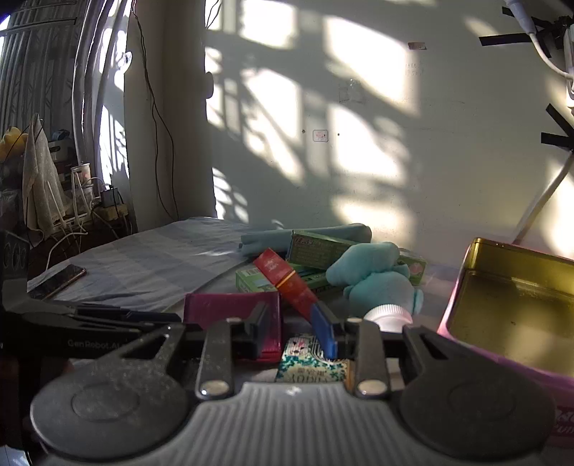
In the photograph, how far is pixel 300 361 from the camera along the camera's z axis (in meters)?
0.20

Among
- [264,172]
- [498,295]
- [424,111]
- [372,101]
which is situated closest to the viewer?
[498,295]

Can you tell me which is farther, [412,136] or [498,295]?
[412,136]

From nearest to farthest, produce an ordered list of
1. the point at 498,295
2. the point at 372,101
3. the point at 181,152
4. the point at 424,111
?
the point at 498,295, the point at 424,111, the point at 372,101, the point at 181,152

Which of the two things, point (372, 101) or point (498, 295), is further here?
point (372, 101)

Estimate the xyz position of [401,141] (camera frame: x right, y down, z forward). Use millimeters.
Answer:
(184, -183, 410)

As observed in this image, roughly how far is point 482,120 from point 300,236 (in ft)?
1.15

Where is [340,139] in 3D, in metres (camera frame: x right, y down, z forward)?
(0.087, -0.203, 0.471)

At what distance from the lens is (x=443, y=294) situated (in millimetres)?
332

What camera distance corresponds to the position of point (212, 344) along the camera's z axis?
0.254 ft

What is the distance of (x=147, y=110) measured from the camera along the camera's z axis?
68.4 cm

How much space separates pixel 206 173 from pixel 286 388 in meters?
0.74

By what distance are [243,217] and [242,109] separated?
27.5 cm

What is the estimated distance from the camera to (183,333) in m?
0.08

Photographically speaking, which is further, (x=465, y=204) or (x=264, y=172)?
(x=264, y=172)

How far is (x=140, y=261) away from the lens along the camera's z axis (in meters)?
0.46

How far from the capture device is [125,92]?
0.60 metres

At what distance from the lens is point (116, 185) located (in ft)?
2.56

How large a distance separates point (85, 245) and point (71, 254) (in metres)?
0.06

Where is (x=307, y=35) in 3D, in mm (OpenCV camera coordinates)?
(26, -431, 416)

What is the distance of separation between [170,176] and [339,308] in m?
0.74

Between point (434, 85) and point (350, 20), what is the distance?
205 millimetres

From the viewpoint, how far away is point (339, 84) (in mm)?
428
